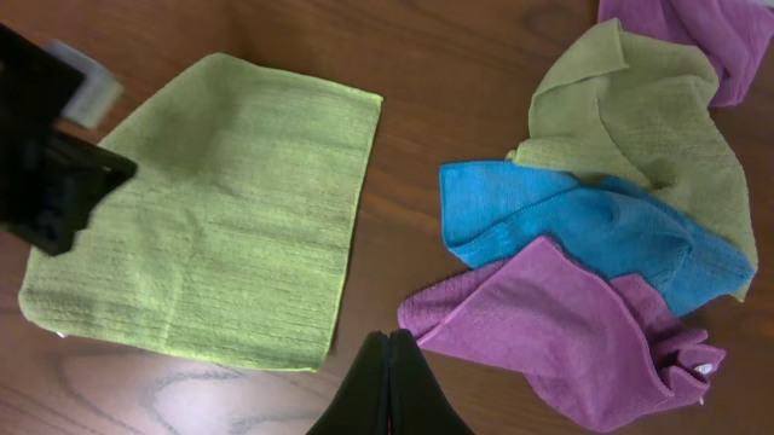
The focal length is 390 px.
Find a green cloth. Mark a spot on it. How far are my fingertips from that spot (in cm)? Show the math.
Where the fingertips would meet: pixel (382, 359), depth ≈ 9.5 cm
Green cloth: pixel (622, 125), depth ≈ 35.6 cm
Forward = object depth − fingertip depth = 35.6 − 9.5 = 26.1 cm
Right of the fingertips ≈ 21.8 cm
Down from the fingertips ≈ -11.8 cm
Straight-line distance = √(forward² + right² + down²) = √(26.1² + 21.8² + (-11.8)²) = 36.0 cm
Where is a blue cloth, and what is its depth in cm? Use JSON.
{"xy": [512, 203], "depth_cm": 38.4}
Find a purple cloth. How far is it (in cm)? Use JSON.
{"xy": [727, 25], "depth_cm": 37.6}
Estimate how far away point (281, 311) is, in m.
0.380
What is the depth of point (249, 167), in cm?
40.0
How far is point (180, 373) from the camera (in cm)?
37.2
